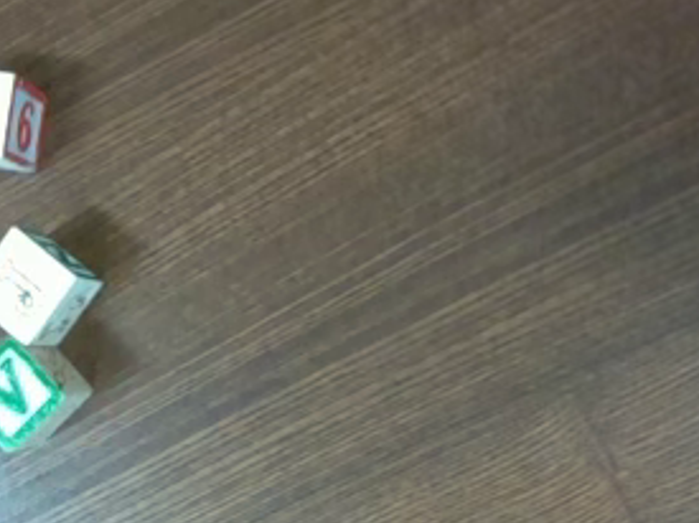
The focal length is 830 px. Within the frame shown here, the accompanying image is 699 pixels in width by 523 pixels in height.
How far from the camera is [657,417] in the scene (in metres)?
0.285

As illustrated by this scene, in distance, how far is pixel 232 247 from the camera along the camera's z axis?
29.4 centimetres

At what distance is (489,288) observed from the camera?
0.952ft

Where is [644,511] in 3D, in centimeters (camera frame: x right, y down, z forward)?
(9.5, 8.3, 28.3)

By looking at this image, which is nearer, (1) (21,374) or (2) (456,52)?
(1) (21,374)

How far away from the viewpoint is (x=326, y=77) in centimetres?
29.8

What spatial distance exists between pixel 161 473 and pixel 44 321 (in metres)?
0.071

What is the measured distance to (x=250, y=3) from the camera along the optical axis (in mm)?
302

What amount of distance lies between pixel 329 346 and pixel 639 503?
114 millimetres

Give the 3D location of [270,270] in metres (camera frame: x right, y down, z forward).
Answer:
(-0.029, 0.003, 0.293)

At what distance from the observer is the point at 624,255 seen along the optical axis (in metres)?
0.290

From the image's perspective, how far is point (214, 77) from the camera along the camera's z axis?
0.984ft

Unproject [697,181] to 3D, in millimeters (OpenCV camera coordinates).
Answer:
(110, -25, 291)

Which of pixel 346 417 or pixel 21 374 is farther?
pixel 346 417

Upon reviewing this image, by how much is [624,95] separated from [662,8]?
0.099ft

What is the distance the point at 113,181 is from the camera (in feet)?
0.978

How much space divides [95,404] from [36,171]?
91mm

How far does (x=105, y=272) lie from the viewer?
0.969ft

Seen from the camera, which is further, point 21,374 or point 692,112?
point 692,112

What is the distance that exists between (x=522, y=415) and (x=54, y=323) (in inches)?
6.38

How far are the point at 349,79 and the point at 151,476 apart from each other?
0.518ft
